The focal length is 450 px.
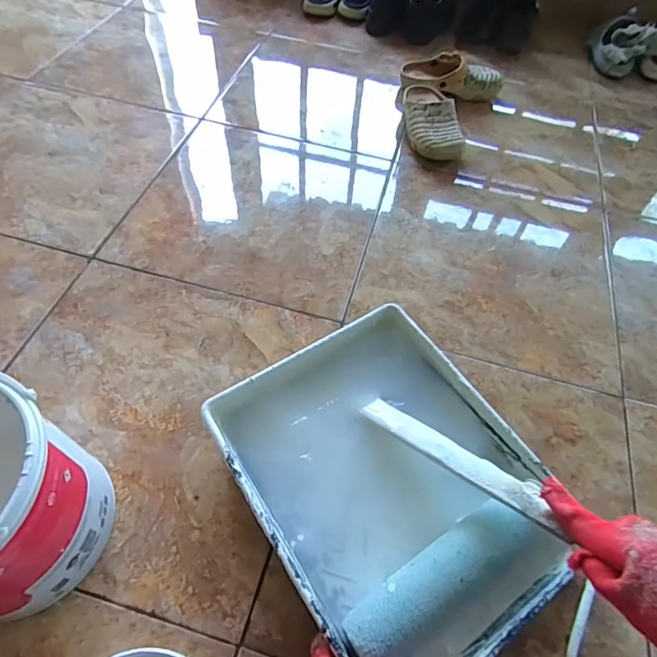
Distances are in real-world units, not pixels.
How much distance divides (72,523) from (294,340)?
0.334m

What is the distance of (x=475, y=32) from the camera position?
115.8 cm

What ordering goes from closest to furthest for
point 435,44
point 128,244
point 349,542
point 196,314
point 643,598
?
point 643,598 < point 349,542 < point 196,314 < point 128,244 < point 435,44

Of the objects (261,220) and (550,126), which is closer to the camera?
(261,220)

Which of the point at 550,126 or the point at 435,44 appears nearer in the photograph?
the point at 550,126

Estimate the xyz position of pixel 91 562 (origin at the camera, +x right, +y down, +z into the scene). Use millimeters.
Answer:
(-244, 241, 462)

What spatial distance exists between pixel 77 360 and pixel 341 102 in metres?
1.539

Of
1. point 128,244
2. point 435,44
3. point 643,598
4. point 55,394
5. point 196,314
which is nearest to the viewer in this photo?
point 643,598

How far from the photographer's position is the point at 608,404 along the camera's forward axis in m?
0.612

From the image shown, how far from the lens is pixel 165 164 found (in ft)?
2.731

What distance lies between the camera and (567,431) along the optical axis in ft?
1.919

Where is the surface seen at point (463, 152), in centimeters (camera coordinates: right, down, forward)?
(26.8, -34.8, 88.7)

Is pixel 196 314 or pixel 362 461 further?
pixel 196 314

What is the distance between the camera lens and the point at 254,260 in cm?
70.9

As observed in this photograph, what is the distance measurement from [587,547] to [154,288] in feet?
1.994

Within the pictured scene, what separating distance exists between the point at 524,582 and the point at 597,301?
0.463 m

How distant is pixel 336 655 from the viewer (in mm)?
381

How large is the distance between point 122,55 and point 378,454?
1.090 m

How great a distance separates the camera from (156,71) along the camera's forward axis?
100.8cm

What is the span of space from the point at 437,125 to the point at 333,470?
69.5cm

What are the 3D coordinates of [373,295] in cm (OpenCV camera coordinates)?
(6.8, -5.1, 68.7)

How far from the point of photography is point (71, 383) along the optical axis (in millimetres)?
579

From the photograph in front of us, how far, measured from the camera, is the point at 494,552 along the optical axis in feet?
1.365
